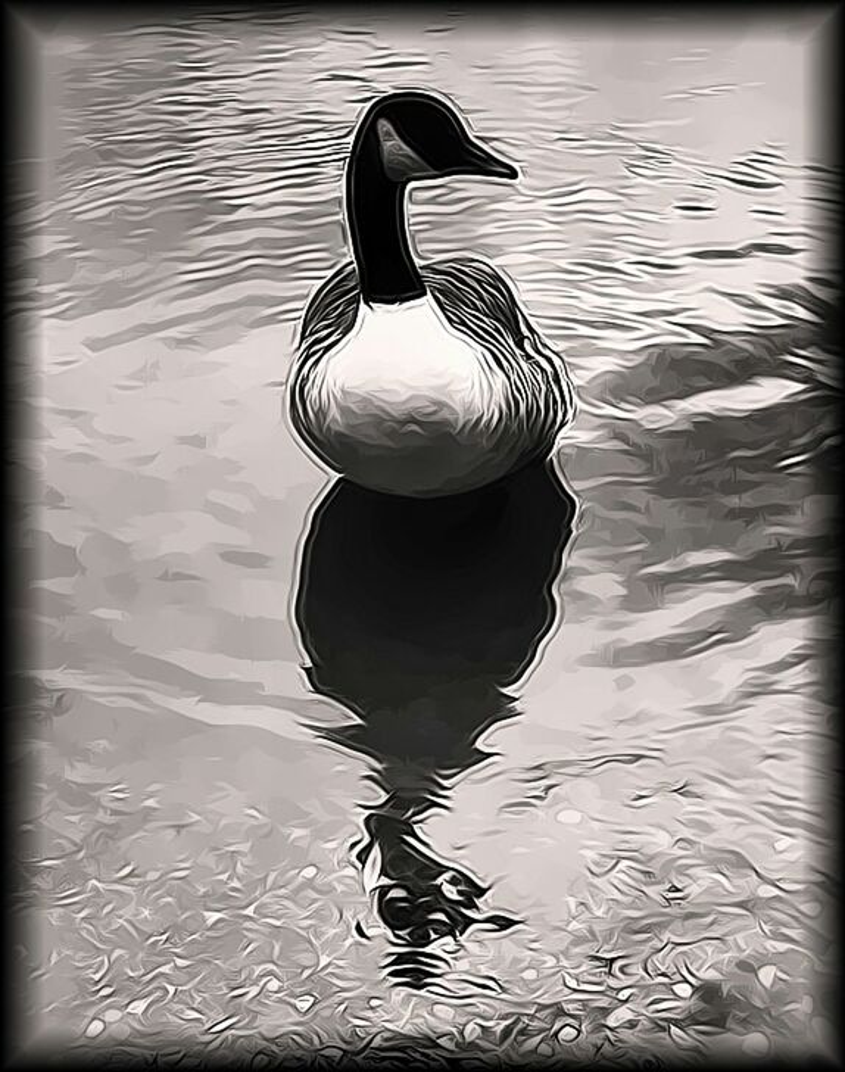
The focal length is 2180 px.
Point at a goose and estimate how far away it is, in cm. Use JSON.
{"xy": [420, 329], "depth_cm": 211.0}
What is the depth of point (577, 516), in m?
2.17
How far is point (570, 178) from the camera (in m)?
2.69
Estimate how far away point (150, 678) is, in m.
2.03
